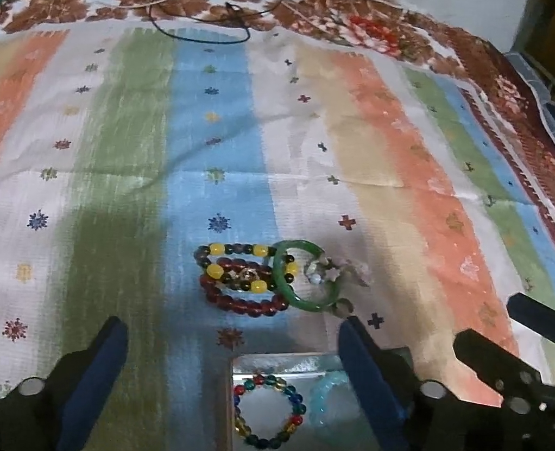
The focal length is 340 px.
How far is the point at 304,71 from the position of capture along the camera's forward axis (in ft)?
1.796

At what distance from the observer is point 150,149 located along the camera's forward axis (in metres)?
0.359

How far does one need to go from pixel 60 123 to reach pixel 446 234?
1.724 ft

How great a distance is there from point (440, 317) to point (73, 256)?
38.5 centimetres

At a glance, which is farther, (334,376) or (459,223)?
(459,223)

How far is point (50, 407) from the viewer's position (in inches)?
2.30

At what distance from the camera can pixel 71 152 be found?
0.325 meters

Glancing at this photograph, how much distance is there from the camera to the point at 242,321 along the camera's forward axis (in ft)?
0.916

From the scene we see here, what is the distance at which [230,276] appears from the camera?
0.292 metres

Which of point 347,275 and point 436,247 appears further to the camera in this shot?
point 436,247

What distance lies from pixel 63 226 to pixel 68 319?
0.096 m

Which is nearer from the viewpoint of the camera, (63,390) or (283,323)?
(63,390)

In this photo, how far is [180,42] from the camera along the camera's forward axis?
0.516m

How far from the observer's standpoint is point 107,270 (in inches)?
10.44

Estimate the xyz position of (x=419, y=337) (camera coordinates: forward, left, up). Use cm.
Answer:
(31.1, -15.0, -11.3)

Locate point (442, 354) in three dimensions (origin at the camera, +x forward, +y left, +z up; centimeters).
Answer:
(30.6, -18.0, -13.3)

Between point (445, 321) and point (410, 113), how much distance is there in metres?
0.407
